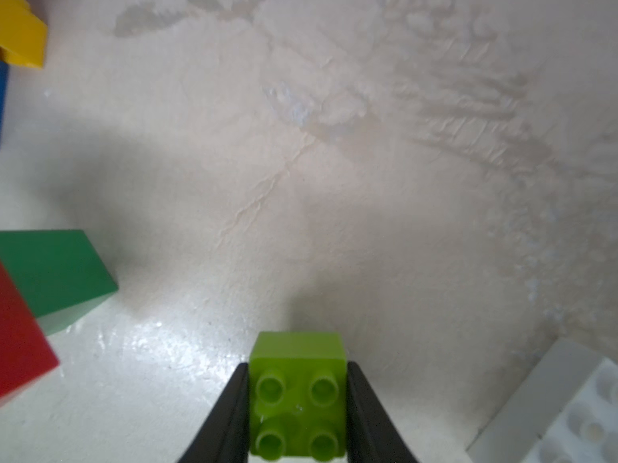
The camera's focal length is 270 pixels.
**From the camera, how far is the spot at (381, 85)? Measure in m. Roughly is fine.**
~0.12 metres

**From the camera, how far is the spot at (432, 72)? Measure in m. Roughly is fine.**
~0.12 metres

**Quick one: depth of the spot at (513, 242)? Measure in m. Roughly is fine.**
~0.12 metres

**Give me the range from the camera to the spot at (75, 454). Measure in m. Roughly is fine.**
~0.12 metres

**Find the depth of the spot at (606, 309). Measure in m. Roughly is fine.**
~0.12 metres

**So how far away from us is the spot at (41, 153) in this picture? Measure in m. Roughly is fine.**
~0.12 metres

